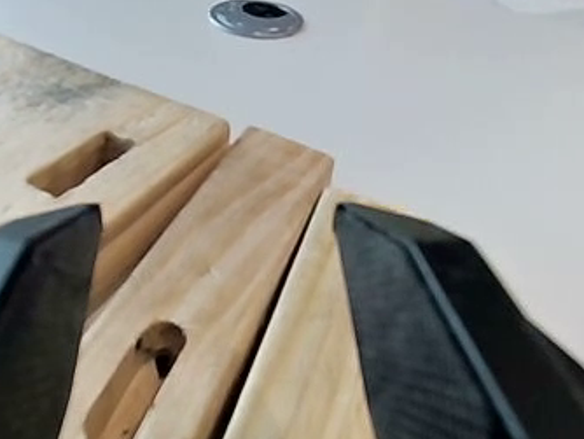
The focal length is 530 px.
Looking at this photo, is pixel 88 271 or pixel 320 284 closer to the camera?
pixel 88 271

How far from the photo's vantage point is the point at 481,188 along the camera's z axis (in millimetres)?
224

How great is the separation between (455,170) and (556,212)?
0.125 ft

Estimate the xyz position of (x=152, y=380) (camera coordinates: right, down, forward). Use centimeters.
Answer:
(-3.1, 3.6, 11.7)

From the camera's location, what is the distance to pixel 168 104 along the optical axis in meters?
0.192

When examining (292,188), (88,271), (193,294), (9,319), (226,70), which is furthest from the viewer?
(226,70)

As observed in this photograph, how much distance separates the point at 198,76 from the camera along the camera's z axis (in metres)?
0.261

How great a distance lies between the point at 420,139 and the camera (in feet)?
0.807

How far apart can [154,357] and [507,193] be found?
0.158 metres

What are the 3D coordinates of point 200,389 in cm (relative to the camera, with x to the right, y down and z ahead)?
(-2.0, 3.6, 11.3)

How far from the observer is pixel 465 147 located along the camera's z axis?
246 mm

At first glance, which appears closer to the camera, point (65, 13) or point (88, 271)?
point (88, 271)

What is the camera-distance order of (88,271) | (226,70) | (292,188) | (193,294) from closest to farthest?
(88,271) → (193,294) → (292,188) → (226,70)

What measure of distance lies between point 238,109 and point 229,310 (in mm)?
135

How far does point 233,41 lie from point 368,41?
0.082 meters

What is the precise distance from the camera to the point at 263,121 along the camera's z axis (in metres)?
0.237

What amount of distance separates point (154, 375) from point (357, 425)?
45mm

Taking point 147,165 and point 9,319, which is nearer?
point 9,319

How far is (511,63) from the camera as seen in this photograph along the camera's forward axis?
325mm

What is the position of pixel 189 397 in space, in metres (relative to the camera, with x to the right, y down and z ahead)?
(-0.022, 0.038, 0.111)

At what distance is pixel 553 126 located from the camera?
272mm

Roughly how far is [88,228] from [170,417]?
0.044 metres

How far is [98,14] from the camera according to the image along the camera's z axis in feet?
0.992
